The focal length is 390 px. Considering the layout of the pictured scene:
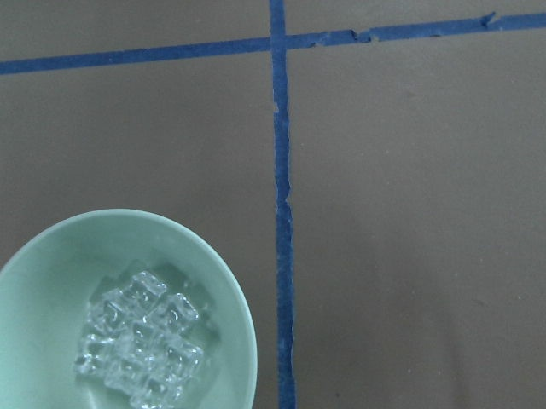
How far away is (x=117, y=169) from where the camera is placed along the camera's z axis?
253 mm

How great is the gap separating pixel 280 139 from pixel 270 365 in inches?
5.26

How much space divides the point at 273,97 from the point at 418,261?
0.13 meters

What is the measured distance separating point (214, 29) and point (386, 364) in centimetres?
23.3

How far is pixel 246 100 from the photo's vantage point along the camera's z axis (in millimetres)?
252

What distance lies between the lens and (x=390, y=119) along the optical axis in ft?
0.79

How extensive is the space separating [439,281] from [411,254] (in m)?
0.02

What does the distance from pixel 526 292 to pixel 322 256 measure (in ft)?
0.37

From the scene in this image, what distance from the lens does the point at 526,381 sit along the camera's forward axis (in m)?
0.21

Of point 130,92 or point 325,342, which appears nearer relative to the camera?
point 325,342

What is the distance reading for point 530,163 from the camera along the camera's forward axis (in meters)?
0.23

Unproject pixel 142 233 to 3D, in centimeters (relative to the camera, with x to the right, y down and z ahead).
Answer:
(-6.8, 1.5, 20.4)

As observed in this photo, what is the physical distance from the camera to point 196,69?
0.851 feet

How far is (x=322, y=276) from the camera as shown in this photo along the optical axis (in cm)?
22.8

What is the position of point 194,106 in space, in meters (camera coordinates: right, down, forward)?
(-0.052, -0.063, 0.255)

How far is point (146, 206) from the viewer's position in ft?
0.81

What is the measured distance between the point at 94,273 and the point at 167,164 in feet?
0.25

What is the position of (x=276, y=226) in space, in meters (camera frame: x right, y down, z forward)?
(0.002, 0.014, 0.236)

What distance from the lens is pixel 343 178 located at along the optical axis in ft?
0.78

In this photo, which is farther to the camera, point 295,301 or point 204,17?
point 204,17

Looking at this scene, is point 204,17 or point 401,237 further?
point 204,17
